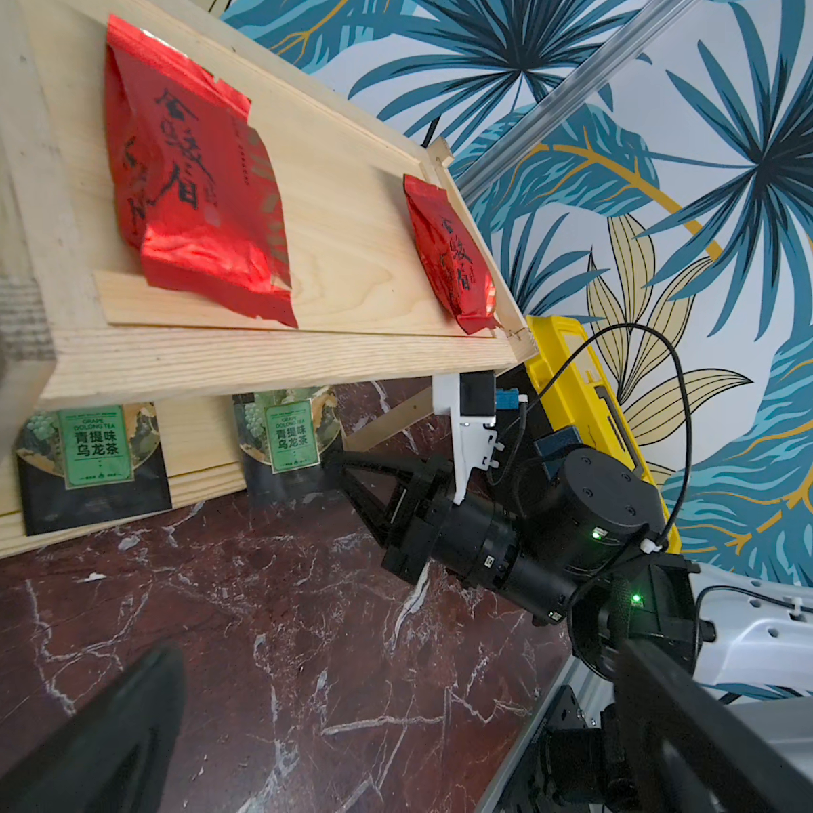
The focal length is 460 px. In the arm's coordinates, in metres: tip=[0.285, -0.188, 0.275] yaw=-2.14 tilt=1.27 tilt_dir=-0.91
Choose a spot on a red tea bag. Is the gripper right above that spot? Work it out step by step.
Red tea bag: pixel (198, 204)
Going straight down, the gripper lands at: (36, 733)
Error right in the image ≈ -0.064 m (measured parallel to the ground, though from here the point appears right of the landing spot)
Error up in the image ≈ 0.118 m
Image right, in the arm's axes = (cos(yaw), sin(yaw)) = (cos(-2.14), sin(-2.14)) = (-0.539, -0.842)
Image up, in the arm's axes = (-sin(yaw), cos(yaw)) = (0.842, -0.539)
Move = error right * image right + error up * image up = -0.064 * (-0.539, -0.842) + 0.118 * (0.842, -0.539) = (0.134, -0.010) m
Goal = tip + move = (0.285, -0.188) + (0.134, -0.010) = (0.419, -0.198) m
Distance to move = sqrt(0.134^2 + (-0.010)^2) = 0.134 m
Lined up (within 0.02 m)? 0.134 >= 0.02, so no
